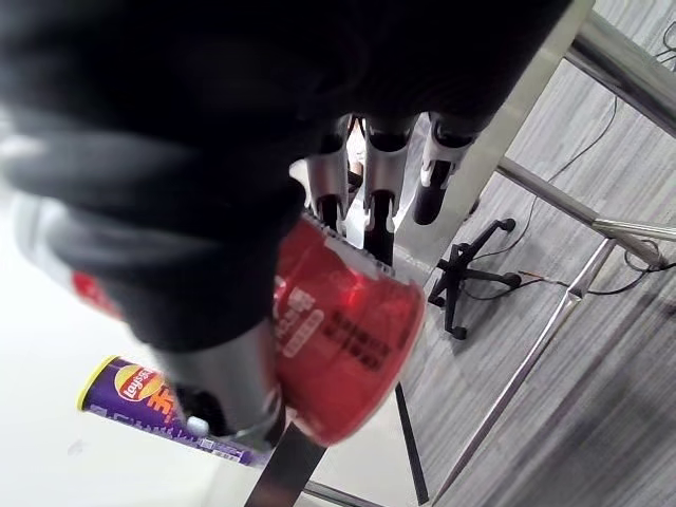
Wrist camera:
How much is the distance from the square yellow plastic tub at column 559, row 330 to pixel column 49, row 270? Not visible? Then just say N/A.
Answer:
N/A
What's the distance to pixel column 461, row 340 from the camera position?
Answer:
about 54.3 inches
